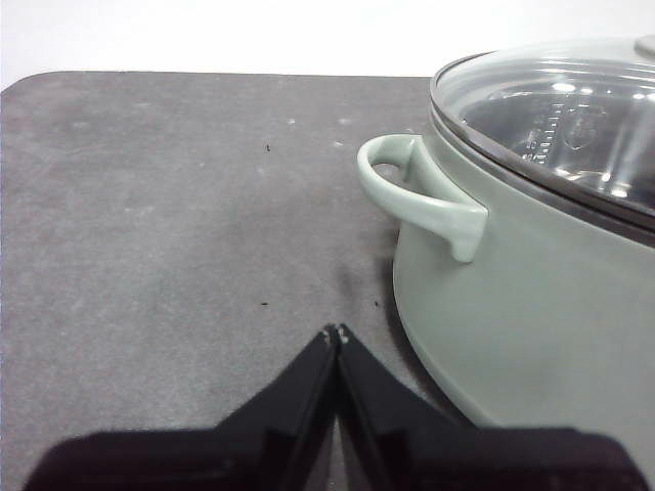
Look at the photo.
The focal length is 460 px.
* **depth of point (576, 168):** 320 millimeters.
* **point (145, 380) vs point (418, 25) farther:** Point (418, 25).
* **point (59, 351) distance from lens:** 260 millimeters.
* **shallower of point (328, 99) and point (625, 355):** Point (625, 355).
* **point (214, 187) z distance from camera:** 419 millimeters.
